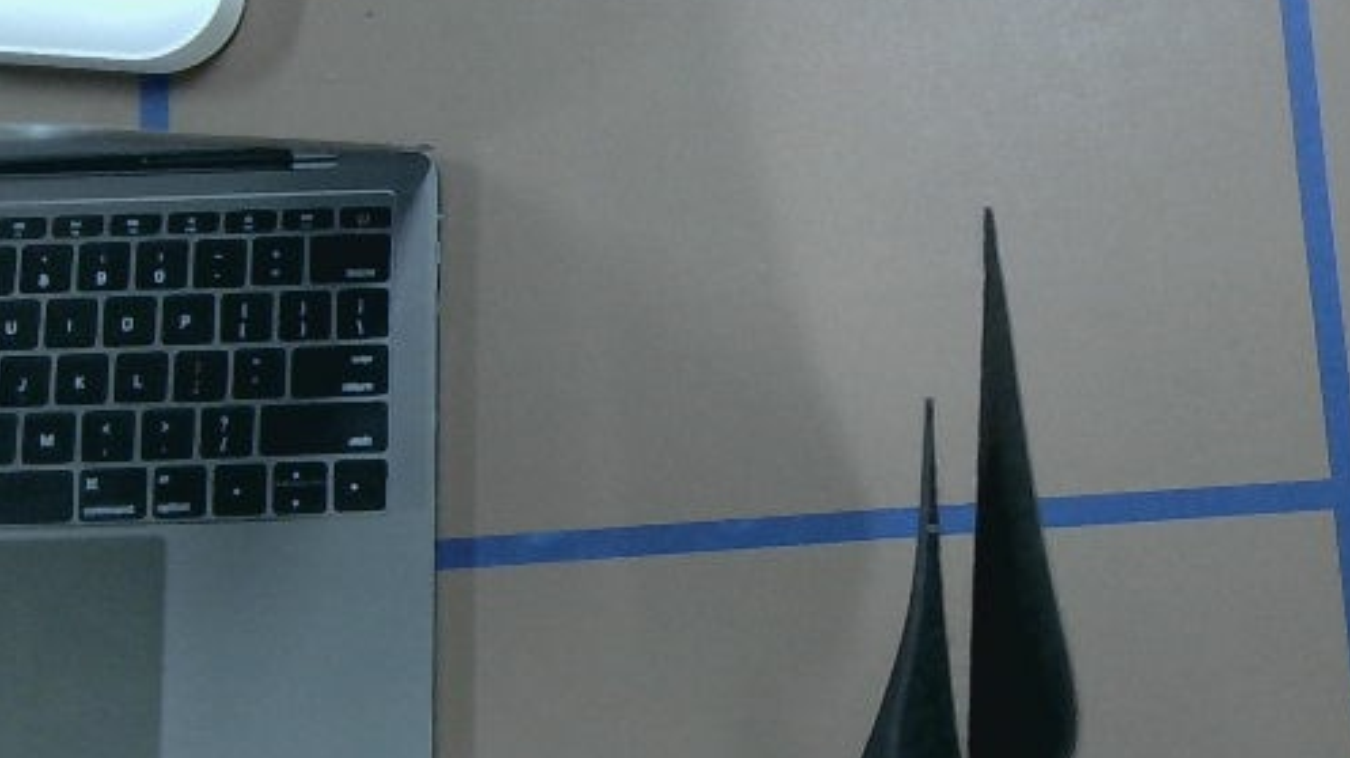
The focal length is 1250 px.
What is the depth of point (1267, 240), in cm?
42.5
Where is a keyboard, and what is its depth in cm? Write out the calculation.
Pixel: (191, 359)
Edges: (189, 211), (195, 520)
Size in the image = √((195 - 189)² + (520 - 211)²) = 309 px
True size ≈ 10.0 cm
Distance = focal length × true size / size in the image = 1250 × 10.0 / 309 = 40.5 cm
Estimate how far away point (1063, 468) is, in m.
0.413
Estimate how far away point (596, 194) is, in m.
0.422
